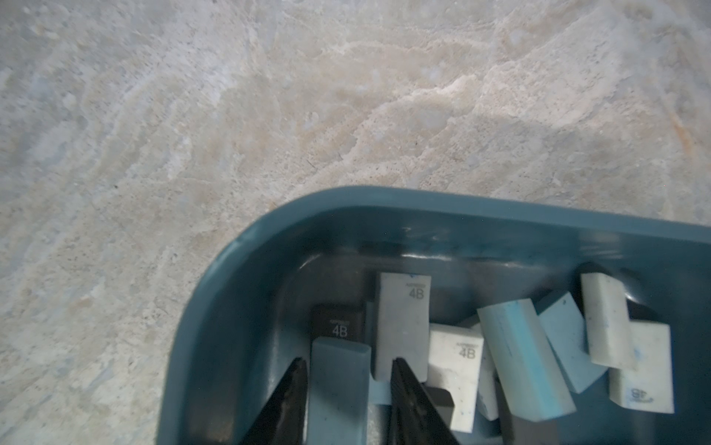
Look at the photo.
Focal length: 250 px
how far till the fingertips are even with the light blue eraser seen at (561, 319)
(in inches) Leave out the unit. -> 1.4
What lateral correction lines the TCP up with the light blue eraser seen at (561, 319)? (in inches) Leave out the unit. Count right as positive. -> 4.4
